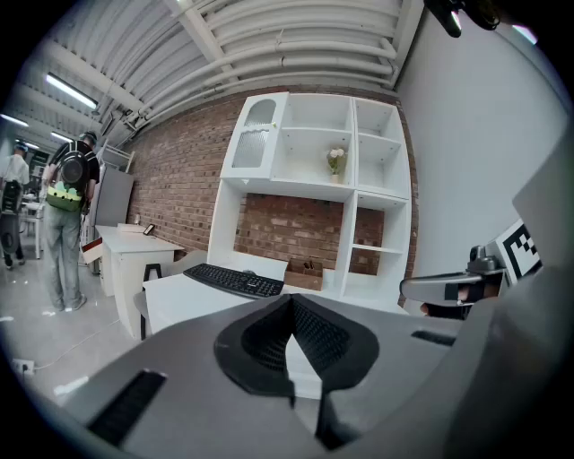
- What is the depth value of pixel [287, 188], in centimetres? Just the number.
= 73.4
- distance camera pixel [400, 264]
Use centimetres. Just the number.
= 52.8
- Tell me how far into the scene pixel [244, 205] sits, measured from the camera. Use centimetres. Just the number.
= 99.8
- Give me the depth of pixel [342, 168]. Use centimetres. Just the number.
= 75.7
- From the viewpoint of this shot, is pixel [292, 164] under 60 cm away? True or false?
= False
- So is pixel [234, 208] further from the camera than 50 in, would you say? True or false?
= False
